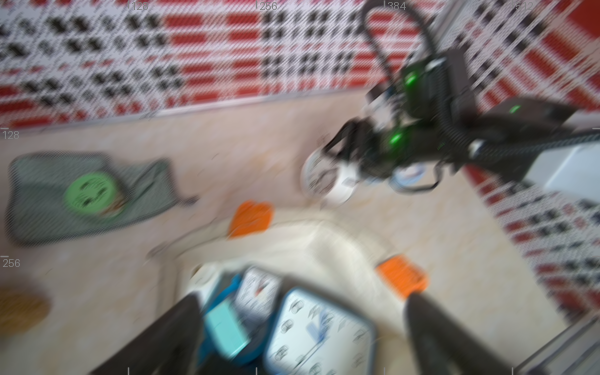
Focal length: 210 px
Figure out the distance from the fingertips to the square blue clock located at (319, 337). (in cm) 25.9 centimeters
